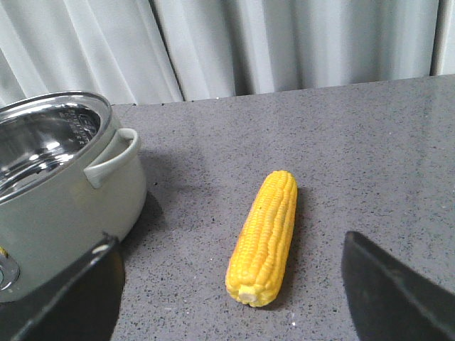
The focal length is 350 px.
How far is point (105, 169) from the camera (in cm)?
33.3
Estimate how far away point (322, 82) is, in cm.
65.2
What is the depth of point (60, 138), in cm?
48.3
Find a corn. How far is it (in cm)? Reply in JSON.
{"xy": [254, 273], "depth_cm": 29.0}
